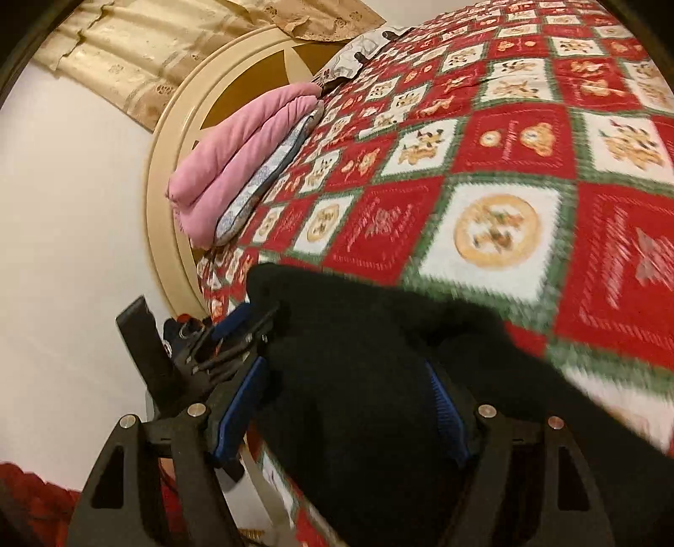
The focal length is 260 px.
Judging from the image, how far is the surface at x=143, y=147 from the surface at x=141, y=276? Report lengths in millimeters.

I get 466 mm.

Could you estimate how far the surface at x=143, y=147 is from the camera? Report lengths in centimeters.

Around 61.8 cm.

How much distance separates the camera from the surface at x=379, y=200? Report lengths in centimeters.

Roughly 21.3 cm.

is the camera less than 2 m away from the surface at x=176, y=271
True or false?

True

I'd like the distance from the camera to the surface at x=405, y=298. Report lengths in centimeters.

13.3 cm, roughly.

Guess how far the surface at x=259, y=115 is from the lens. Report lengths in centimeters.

I'd say 51.6 cm.

